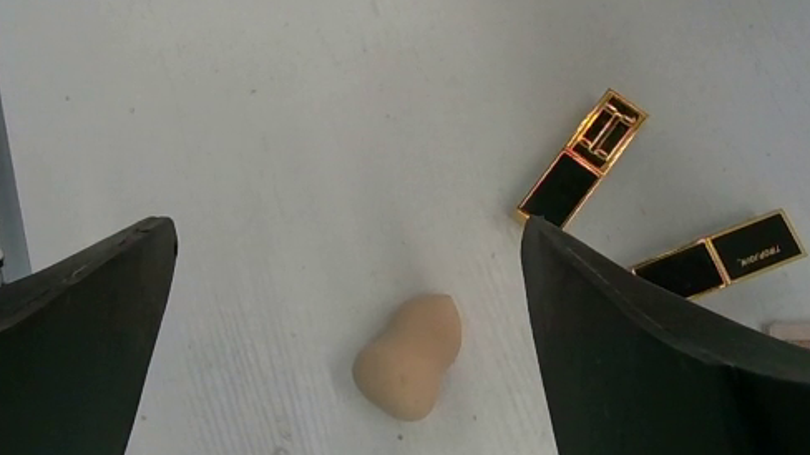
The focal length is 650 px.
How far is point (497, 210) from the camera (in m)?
0.32
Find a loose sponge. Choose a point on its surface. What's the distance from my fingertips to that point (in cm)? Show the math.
Where the fingertips would meet: at (346, 236), depth ≈ 14.9 cm
Loose sponge: at (407, 359), depth ≈ 27.1 cm
Forward = object depth - fingertip depth = 27.1 - 14.9 = 12.2 cm
Right of the fingertips ≈ 2.0 cm
Down from the fingertips ≈ 6.5 cm
Total distance = √(forward² + right² + down²) = √(12.2² + 2.0² + 6.5²) = 14.0 cm
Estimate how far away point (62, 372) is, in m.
0.10
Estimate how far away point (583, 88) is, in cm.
32.8
